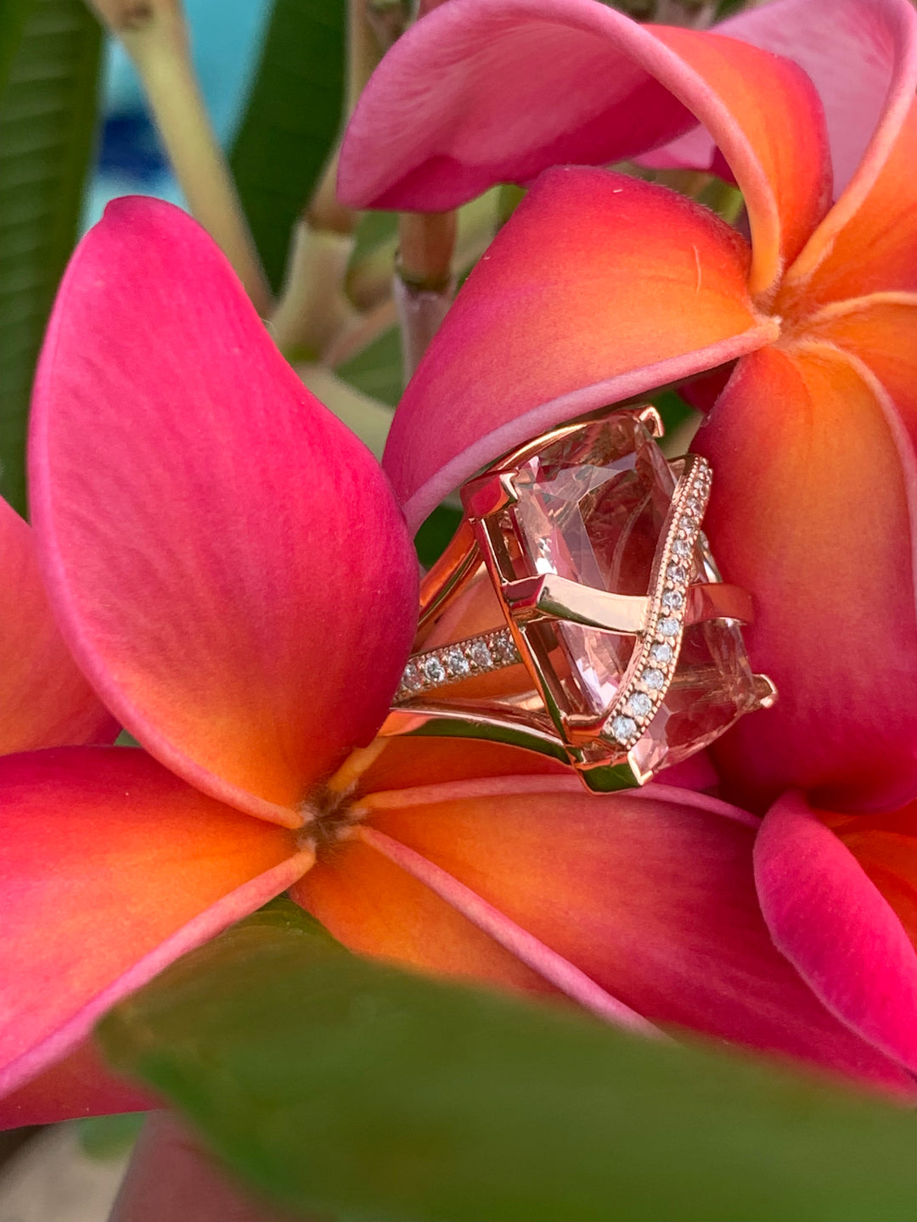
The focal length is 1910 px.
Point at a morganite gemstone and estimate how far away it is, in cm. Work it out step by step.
Location: (616, 554)
Edge pixels: (566, 436), (691, 752)
Size in pixels = √((691 - 566)² + (752 - 436)²) = 340 px
True size ≈ 1.8 cm
Depth = focal length × true size / size in pixels = 1910 × 1.8 / 340 = 10.1 cm
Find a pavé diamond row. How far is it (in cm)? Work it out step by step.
Location: (663, 615)
Edge pixels: (627, 747), (702, 458)
Size in pixels = √((702 - 627)² + (747 - 458)²) = 299 px
True size ≈ 1.5 cm
Depth = focal length × true size / size in pixels = 1910 × 1.5 / 299 = 9.6 cm
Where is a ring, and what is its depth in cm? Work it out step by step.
Location: (582, 611)
Edge pixels: (553, 754), (627, 410)
Size in pixels = √((627 - 553)² + (754 - 410)²) = 352 px
True size ≈ 1.8 cm
Depth = focal length × true size / size in pixels = 1910 × 1.8 / 352 = 9.8 cm
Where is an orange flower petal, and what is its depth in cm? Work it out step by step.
Location: (571, 322)
Edge pixels: (384, 462), (718, 220)
Size in pixels = √((718 - 384)² + (462 - 220)²) = 412 px
True size ≈ 2.0 cm
Depth = focal length × true size / size in pixels = 1910 × 2.0 / 412 = 9.3 cm
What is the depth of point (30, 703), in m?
0.10
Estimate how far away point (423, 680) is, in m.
0.10
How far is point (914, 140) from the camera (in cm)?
10.3
